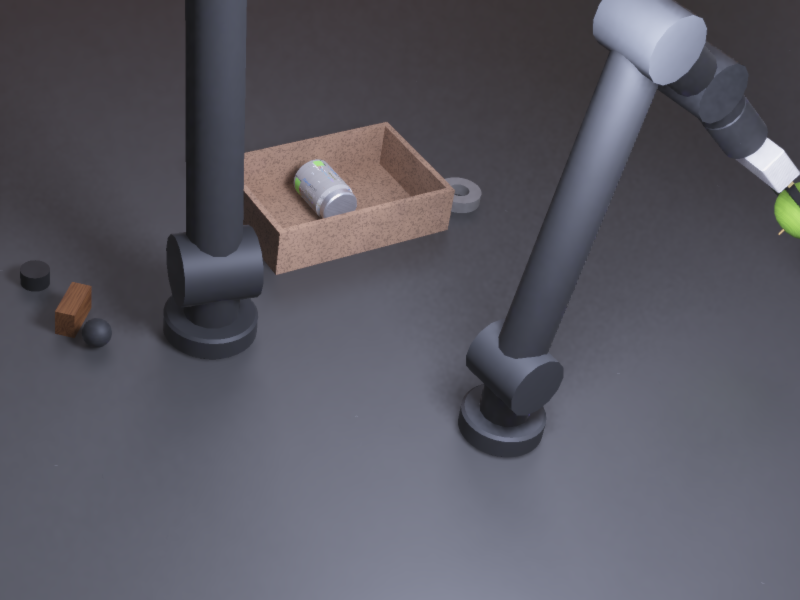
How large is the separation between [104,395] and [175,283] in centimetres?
17.5

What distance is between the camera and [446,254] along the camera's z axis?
2.329m

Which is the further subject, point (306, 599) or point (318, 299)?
point (318, 299)

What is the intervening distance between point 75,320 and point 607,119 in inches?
30.27

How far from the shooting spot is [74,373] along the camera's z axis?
2.019 m

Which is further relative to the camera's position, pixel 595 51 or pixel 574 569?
pixel 595 51

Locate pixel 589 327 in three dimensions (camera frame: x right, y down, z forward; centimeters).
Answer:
(27.5, 4.0, 223.7)

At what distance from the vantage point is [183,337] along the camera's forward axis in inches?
80.94

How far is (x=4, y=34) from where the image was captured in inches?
104.46

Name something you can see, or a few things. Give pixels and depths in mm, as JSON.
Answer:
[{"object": "block", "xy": [73, 310], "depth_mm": 2056}, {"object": "cap", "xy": [35, 275], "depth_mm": 2126}]

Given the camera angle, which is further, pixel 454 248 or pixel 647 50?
pixel 454 248

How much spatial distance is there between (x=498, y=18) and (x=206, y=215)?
3.732 ft

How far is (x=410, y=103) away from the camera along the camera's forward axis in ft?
8.704

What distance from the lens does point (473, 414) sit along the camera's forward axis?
6.584ft

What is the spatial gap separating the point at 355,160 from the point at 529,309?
2.133 feet

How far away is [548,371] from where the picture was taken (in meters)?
1.940

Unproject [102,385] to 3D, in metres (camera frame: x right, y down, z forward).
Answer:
(-0.387, 0.111, 2.008)

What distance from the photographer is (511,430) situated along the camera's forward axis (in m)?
1.993
